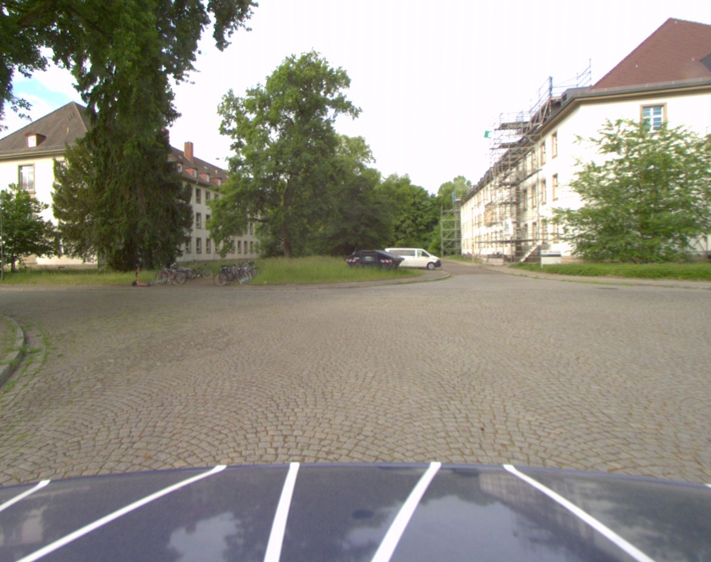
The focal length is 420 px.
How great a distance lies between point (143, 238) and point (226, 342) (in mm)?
21400

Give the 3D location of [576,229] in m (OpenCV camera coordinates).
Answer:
(13.37, -3.27, 28.14)

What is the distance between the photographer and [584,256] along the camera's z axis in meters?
27.7

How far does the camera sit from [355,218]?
5493 centimetres

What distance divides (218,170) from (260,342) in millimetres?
72022

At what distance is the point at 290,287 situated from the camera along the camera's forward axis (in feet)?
66.7

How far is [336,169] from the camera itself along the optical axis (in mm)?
40592

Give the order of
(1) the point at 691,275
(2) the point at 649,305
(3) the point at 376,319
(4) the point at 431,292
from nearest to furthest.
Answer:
(3) the point at 376,319, (2) the point at 649,305, (4) the point at 431,292, (1) the point at 691,275

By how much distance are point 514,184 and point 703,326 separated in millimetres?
40644

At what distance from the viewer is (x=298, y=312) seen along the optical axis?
36.9ft

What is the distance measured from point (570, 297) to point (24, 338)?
51.2 feet

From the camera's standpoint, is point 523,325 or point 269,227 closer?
point 523,325

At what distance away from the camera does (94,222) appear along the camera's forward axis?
82.5ft

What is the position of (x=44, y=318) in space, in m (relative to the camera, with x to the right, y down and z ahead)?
(-9.33, 1.15, 11.28)

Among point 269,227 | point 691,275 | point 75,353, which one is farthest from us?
point 269,227

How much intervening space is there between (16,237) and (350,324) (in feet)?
93.2

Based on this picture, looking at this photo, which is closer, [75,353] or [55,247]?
[75,353]

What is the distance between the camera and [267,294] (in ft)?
55.7

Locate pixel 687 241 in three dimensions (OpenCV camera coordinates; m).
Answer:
(17.94, -2.28, 25.96)

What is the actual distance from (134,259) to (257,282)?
13.5 metres

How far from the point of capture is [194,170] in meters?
55.6

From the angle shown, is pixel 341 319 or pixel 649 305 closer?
pixel 341 319

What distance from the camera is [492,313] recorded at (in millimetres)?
11193
